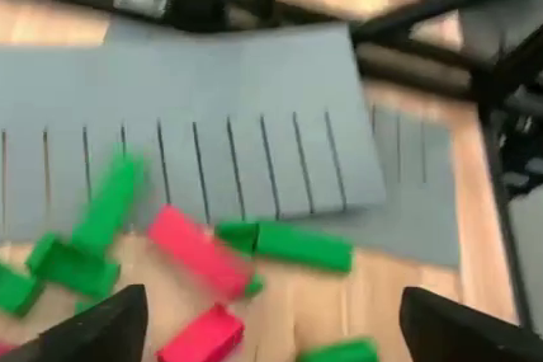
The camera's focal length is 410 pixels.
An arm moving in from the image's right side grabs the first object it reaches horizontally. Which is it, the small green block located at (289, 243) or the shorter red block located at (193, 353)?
The small green block.

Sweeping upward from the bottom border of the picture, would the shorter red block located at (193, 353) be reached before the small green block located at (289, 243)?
Yes.

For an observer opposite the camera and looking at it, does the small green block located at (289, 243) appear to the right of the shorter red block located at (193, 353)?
No.

